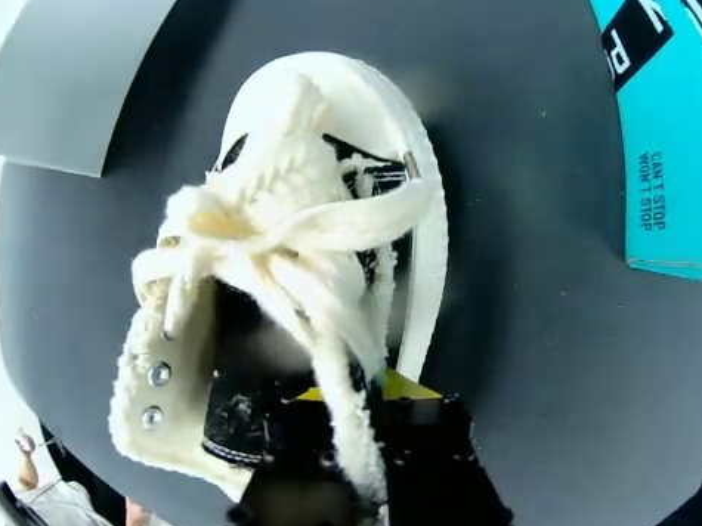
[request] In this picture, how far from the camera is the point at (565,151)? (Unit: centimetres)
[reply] The point at (565,151) sits about 14.7 centimetres away.
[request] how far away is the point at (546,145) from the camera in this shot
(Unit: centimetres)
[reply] The camera is 14.9 centimetres from the point at (546,145).
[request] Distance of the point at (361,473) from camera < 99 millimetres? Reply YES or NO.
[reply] YES
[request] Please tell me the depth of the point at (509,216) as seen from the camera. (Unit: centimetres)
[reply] About 15.5 centimetres from the camera.
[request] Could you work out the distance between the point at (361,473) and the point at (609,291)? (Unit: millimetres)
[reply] About 186 millimetres, straight-line.
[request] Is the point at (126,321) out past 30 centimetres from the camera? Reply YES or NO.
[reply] NO
